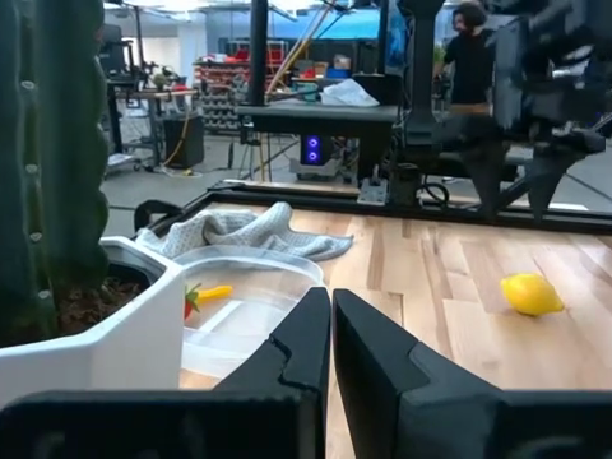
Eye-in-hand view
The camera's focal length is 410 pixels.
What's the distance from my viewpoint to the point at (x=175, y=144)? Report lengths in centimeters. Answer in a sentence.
I'd say 481.9 cm.
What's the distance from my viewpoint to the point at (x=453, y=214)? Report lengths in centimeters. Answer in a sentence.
I'd say 79.4 cm.
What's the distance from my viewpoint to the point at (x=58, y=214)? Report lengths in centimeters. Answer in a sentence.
I'd say 20.0 cm.
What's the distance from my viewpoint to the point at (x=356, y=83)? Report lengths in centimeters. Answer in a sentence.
I'd say 146.1 cm.
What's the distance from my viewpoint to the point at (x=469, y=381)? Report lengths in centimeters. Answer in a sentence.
I'd say 6.1 cm.
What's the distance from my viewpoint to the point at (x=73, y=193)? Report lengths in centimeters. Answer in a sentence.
I'd say 20.1 cm.
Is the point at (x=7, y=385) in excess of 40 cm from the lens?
No
